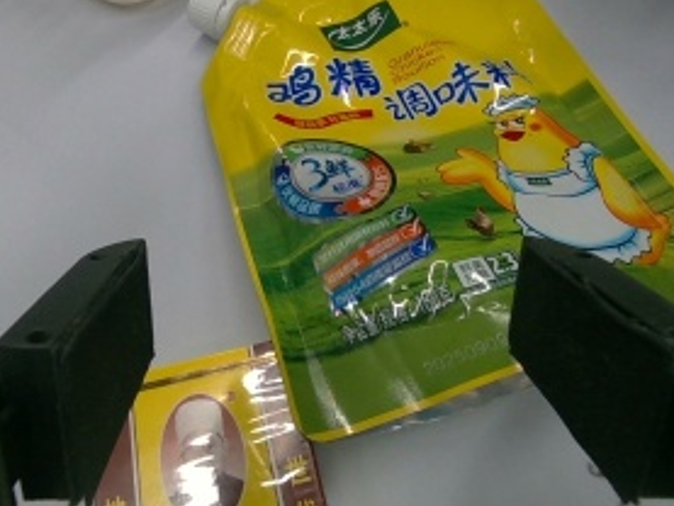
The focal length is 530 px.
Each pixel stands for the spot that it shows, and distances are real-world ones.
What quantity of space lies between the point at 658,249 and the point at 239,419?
13.5cm

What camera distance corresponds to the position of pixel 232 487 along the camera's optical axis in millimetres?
132

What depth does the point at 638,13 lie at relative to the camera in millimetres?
239

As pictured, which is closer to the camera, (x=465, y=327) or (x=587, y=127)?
(x=465, y=327)

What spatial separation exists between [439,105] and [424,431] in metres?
0.119

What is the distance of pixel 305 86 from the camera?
208mm

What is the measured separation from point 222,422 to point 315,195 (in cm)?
7.4

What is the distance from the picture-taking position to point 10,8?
24.7 cm

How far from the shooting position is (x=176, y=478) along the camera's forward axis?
0.435 ft

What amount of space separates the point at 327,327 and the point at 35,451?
93 millimetres

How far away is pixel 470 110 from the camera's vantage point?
7.98 inches

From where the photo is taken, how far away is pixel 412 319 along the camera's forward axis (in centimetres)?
14.6

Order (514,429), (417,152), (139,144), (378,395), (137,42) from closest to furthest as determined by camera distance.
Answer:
(378,395), (514,429), (417,152), (139,144), (137,42)

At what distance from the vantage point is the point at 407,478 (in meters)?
0.155

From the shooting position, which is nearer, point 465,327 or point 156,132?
point 465,327

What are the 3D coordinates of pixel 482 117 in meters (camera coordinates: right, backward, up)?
(0.053, -0.200, 0.050)

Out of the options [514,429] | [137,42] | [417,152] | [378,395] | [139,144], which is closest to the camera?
[378,395]

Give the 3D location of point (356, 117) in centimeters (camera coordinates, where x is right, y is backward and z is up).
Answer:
(0.7, -20.1, 5.1)

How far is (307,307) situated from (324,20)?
0.462 feet

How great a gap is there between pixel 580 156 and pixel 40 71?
22.8 centimetres

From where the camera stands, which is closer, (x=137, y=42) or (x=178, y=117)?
(x=178, y=117)

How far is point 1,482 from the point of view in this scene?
0.049 metres

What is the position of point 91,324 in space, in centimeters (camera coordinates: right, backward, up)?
(-3.4, -7.1, -1.0)
